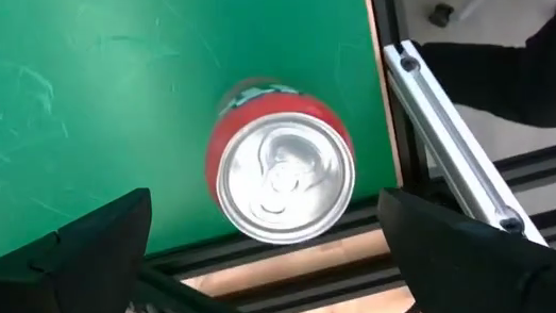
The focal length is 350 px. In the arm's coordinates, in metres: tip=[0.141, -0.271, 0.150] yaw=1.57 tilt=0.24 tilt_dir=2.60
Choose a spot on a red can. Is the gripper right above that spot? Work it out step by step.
Red can: pixel (279, 161)
Where the gripper would land: (244, 172)
Error right in the image ~ 0.016 m
Error up in the image ~ 0.005 m
Image right, in the arm's axes = (cos(yaw), sin(yaw)) = (cos(1.57), sin(1.57)) = (0.001, 1.000)
Image up, in the arm's axes = (-sin(yaw), cos(yaw)) = (-1.000, 0.001)
Move = error right * image right + error up * image up = 0.016 * (0.001, 1.000) + 0.005 * (-1.000, 0.001) = (-0.005, 0.016) m
Target = tip + move = (0.141, -0.271) + (-0.005, 0.016) = (0.136, -0.255) m
Length of the move = sqrt((-0.005)**2 + 0.016**2) = 0.017 m
Lined up (within 0.02 m)? 0.017 < 0.02, so yes
